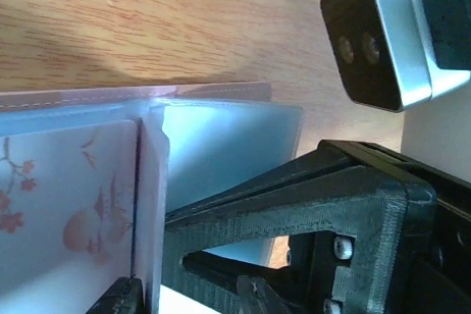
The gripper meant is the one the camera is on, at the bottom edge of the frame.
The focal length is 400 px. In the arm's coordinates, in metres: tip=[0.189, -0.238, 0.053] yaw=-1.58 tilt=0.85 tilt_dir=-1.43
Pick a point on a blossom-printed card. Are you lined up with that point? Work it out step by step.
Blossom-printed card: at (34, 207)
Spot straight below the gripper: (103, 246)
Gap right in the image ~ -0.018 m
Gap up in the image ~ 0.019 m
Image right, in the arm's axes = (cos(yaw), sin(yaw)) = (cos(-1.58), sin(-1.58)) = (-0.009, -1.000)
Image up, in the arm's axes = (-sin(yaw), cos(yaw)) = (1.000, -0.009)
Move = gap right * image right + gap up * image up = -0.018 * (-0.009, -1.000) + 0.019 * (1.000, -0.009) = (0.019, 0.018) m
Target = tip + move = (0.189, -0.238) + (0.019, 0.018) = (0.208, -0.220) m
Distance to move = sqrt(0.019**2 + 0.018**2) = 0.026 m
Lined up (within 0.02 m)? 0.026 >= 0.02, so no
